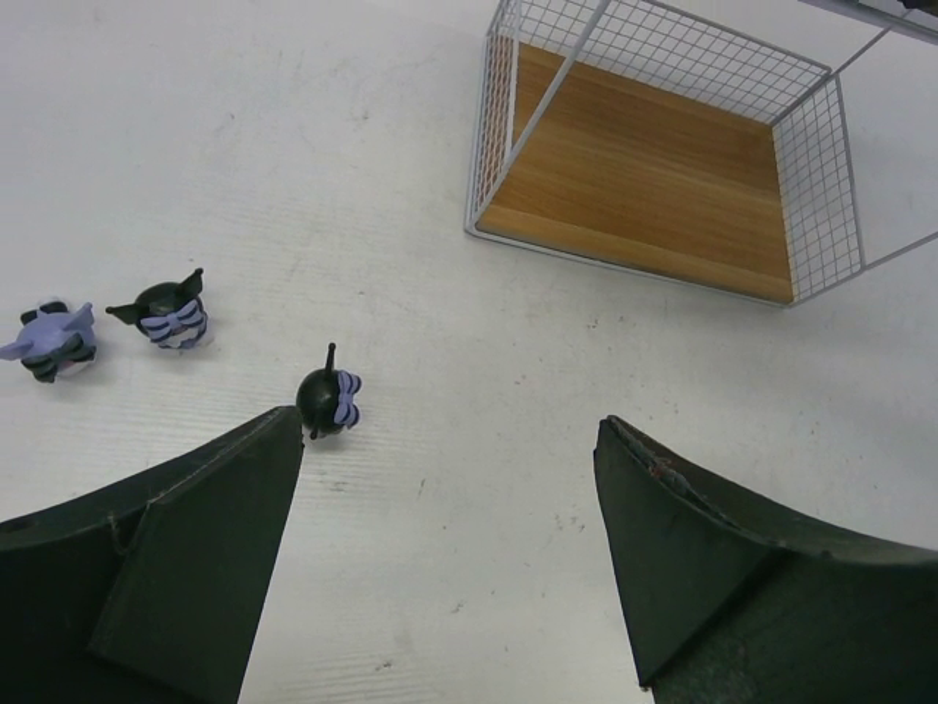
- Hey, could you tell me where the small dark blue-purple toy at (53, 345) sits relative to the gripper camera? Give me x, y, z in centimetres, with the axes defined as x right, y down, z forward.
= [-21.4, -0.7, 29.5]
- Determine where the dark figurine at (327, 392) lies with respect to the gripper's fingertips, reporting x, y, z in centimetres with camera axes x right, y down, z forward.
= [-7.1, 0.1, 16.6]
